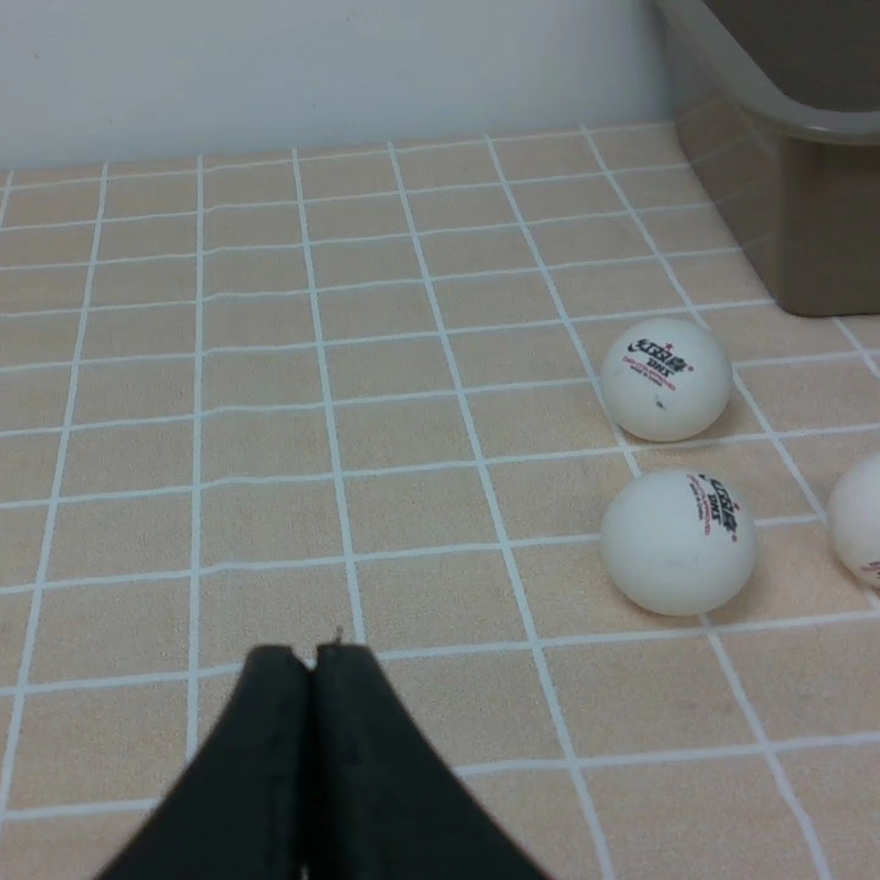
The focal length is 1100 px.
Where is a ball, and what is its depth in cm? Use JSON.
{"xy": [677, 529], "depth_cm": 28.9}
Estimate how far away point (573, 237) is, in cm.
47.6
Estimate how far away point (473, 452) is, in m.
0.372
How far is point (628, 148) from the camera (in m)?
0.535
